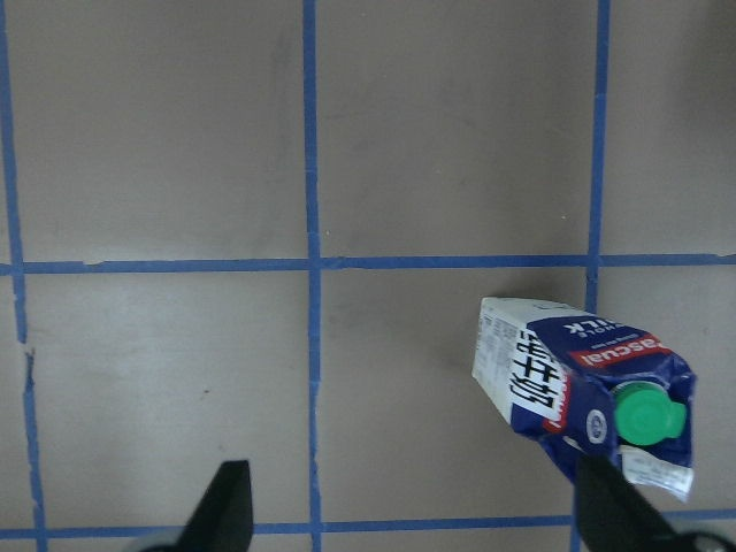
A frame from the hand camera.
(1) Give me the depth of pixel x=105, y=198.
Solution: 43.5 centimeters
(2) Tell me the distance from the viewpoint to pixel x=328, y=360.
Solution: 46.0 centimeters
(3) Estimate depth: pixel x=614, y=361.
Solution: 29.1 centimeters
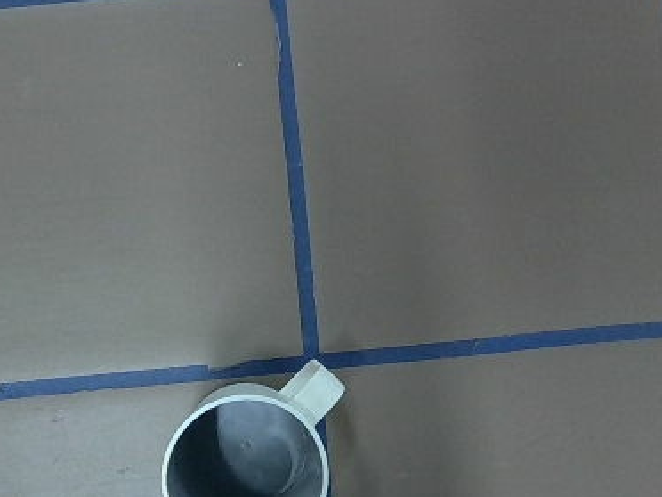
(4) Give me the depth of pixel x=506, y=34.
Solution: 53.0 centimeters
(5) Tell me the distance from the viewpoint to pixel x=479, y=492.
Solution: 51.0 centimeters
(6) Estimate depth: pixel x=331, y=32.
Solution: 51.9 centimeters
